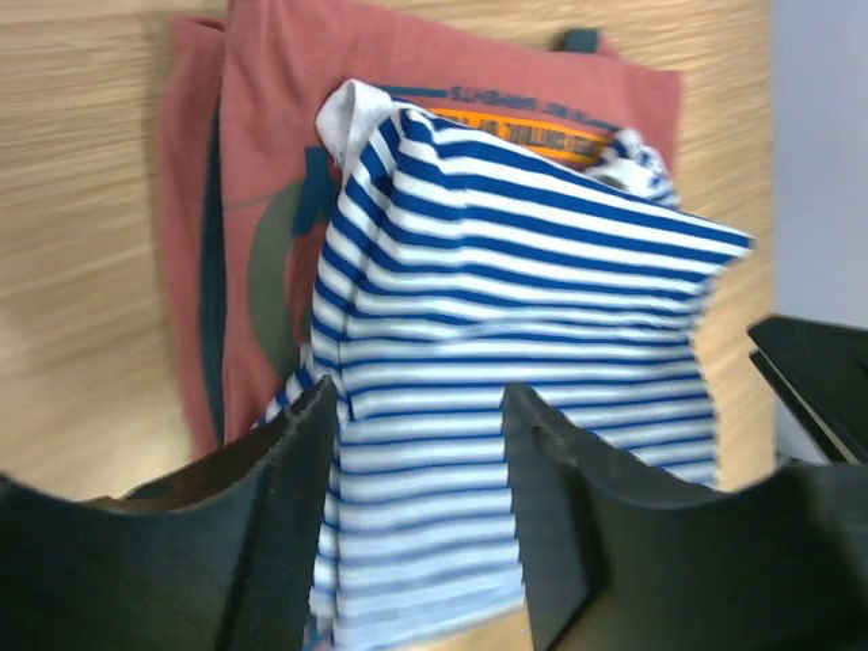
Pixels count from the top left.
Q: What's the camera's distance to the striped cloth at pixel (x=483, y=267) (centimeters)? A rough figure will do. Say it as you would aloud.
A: eighteen centimetres
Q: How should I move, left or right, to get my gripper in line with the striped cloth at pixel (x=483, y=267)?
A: right
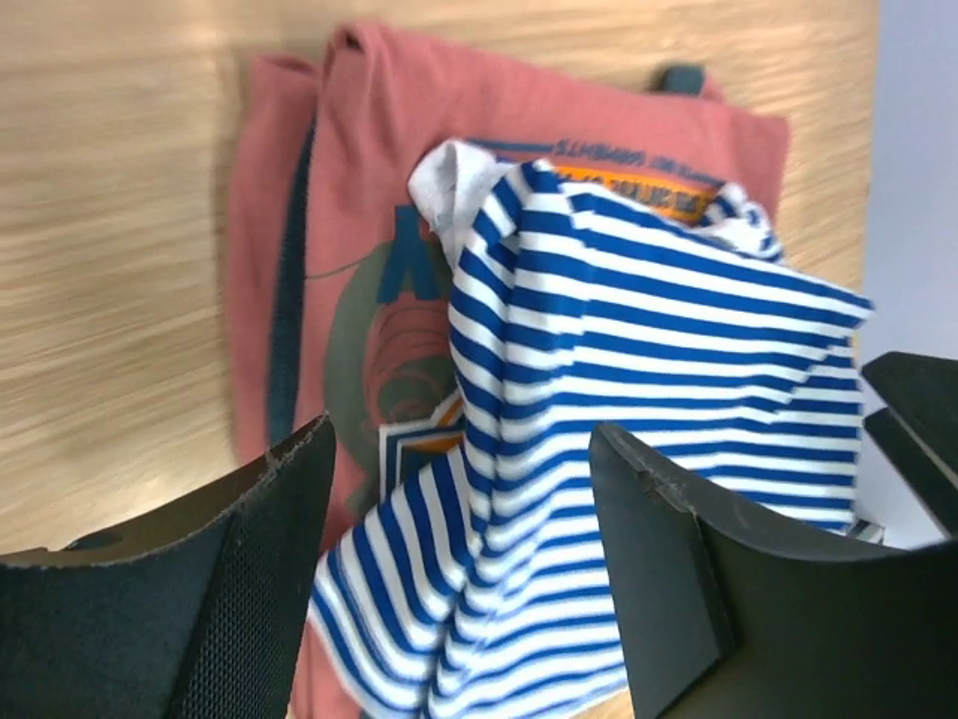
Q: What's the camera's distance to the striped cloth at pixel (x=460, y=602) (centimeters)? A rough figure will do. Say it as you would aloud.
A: sixteen centimetres
